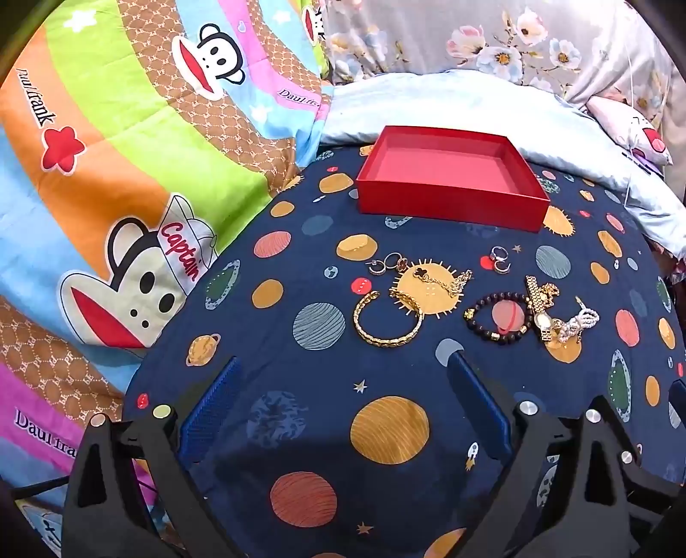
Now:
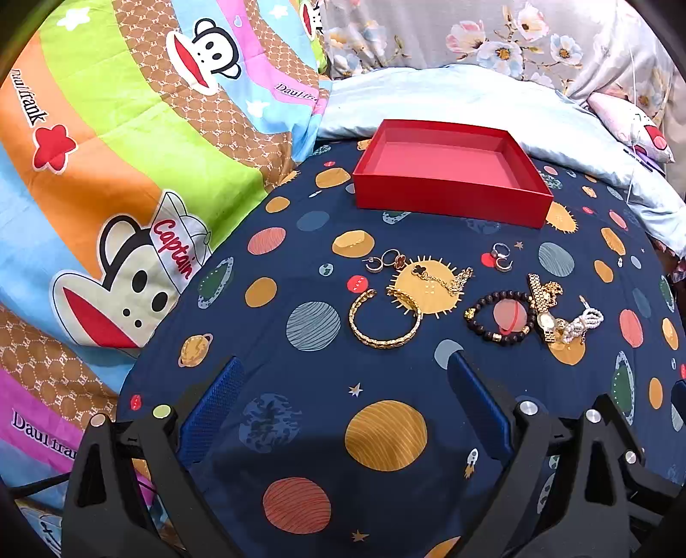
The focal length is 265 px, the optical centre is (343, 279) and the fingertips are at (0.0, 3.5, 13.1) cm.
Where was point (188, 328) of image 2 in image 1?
[196, 328]
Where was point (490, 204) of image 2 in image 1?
[489, 208]
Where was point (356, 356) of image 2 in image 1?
[361, 355]
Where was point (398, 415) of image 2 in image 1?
[401, 410]
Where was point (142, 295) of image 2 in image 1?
[150, 296]
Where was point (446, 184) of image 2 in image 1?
[447, 190]
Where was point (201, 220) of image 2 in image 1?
[208, 224]
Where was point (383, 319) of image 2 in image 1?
[386, 319]
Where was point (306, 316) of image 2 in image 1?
[312, 317]
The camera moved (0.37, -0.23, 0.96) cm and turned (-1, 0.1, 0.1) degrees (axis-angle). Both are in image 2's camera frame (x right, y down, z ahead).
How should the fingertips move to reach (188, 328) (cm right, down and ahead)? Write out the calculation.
Same point in image 1: (196, 328)
Lens distortion: too large to triangulate
Depth by eye ~ 24.1 cm
Right of the camera ~ -16.3 cm
Down from the camera ~ 5.2 cm
From the fingertips = (right, down, depth) - fingertips = (-16.3, 5.2, 24.1) - (0.0, 3.5, 13.1) = (-16.3, 1.7, 11.0) cm
Is that point where the fingertips would close? no
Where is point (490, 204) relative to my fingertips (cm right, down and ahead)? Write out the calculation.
Same point in image 1: (489, 208)
Lens distortion: too large to triangulate
Depth by eye ~ 25.6 cm
Right of the camera ~ 16.5 cm
Down from the camera ~ -8.4 cm
From the fingertips = (right, down, depth) - fingertips = (16.5, -8.4, 25.6) - (0.0, 3.5, 13.1) = (16.5, -11.9, 12.5) cm
Is that point where the fingertips would close? no
